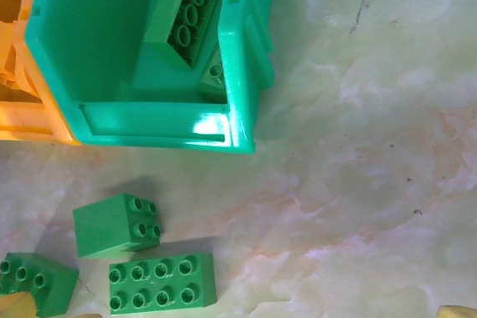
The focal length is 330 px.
Operator: How far away from the viewer does the orange container near (26, 113) sit?
a) 9.9 centimeters b) 21.4 centimeters c) 4.6 centimeters
Robot: b
Operator: Which sits further from the lens, the green container near (130, 84) or the green lego brick near (170, 282)?
a) the green container b) the green lego brick
Robot: a
Operator: In the real world, how wide is the green lego brick near (170, 282)?
a) 4.3 centimeters b) 6.0 centimeters c) 3.0 centimeters
Robot: c
Operator: Let me know the length of the green lego brick near (170, 282).
a) 6.6 centimeters b) 12.9 centimeters
Robot: a
